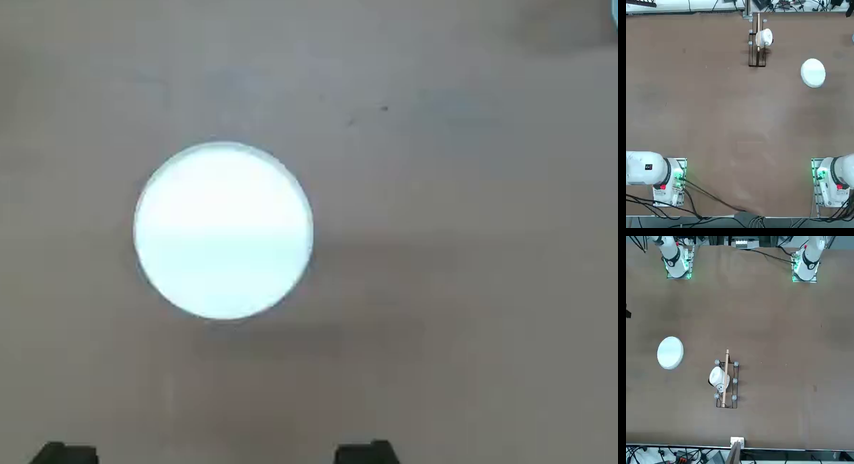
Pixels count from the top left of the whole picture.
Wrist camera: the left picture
[INFO] sensor-to-white IKEA plate at pixel <223, 230> distance: 0.537 metres
[INFO] the spot at <515, 352> depth (from camera): 0.606 metres
[INFO] the spot at <471, 318> distance to camera: 0.596 metres
